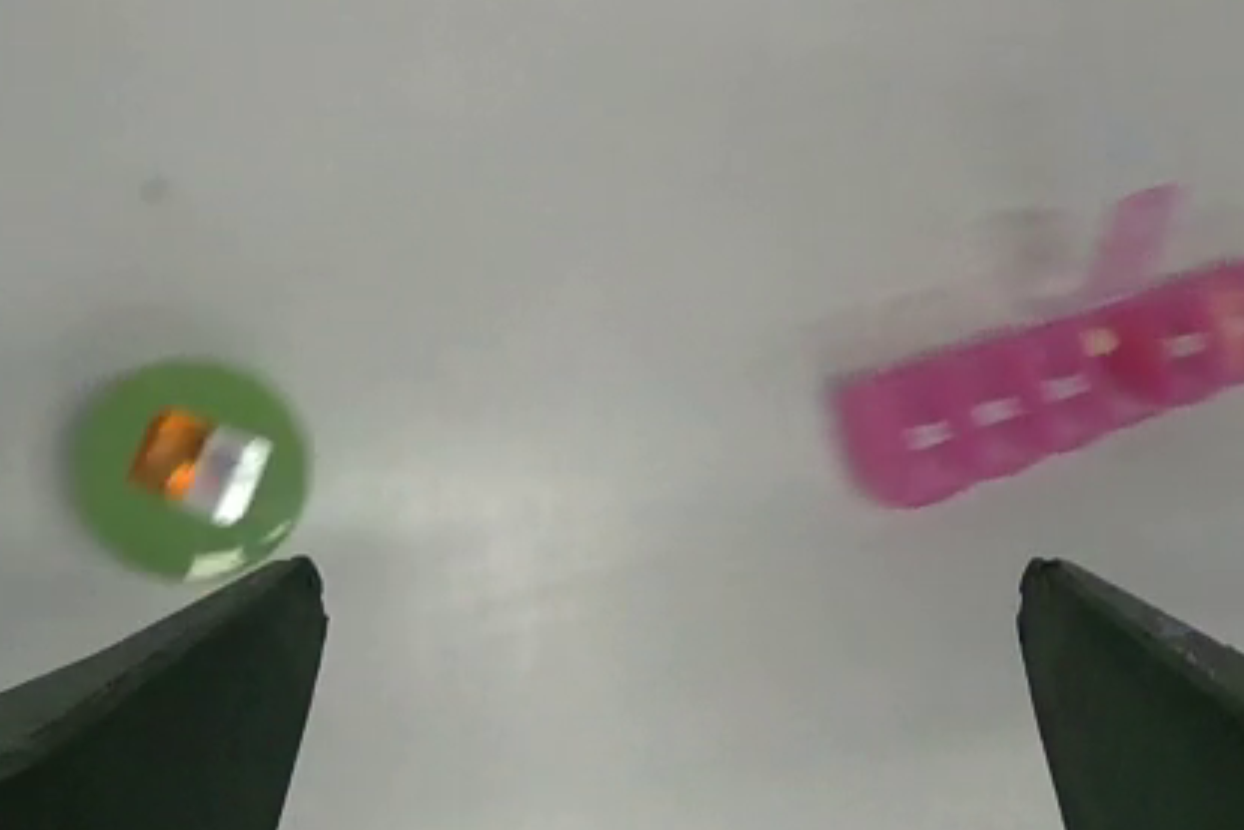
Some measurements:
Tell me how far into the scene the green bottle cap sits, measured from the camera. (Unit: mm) 251 mm
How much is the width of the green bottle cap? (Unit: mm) 48 mm
